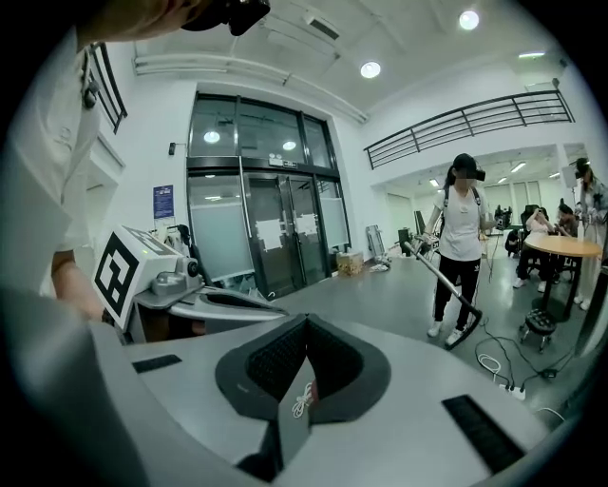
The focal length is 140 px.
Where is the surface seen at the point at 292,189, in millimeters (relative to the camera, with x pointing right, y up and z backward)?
(-289, 1115, -2901)

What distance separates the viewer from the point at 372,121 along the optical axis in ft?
11.942

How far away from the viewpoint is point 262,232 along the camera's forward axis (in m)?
2.533

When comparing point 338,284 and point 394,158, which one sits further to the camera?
point 394,158

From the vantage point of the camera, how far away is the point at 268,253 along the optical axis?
8.501 feet

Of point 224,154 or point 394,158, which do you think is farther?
point 394,158

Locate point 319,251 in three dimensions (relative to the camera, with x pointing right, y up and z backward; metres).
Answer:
(0.315, -0.198, -3.275)

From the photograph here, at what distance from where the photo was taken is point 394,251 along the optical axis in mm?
4421

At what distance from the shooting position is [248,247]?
7.993ft

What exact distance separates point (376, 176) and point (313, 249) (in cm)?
307.2

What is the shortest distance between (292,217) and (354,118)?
416.3cm

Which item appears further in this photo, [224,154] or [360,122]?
[360,122]

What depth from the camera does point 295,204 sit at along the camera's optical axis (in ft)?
9.661

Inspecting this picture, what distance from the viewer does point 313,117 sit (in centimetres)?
339.0

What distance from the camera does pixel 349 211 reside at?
3.671 meters

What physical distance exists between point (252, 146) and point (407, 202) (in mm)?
7285

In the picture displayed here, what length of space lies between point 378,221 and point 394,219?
166.0 cm
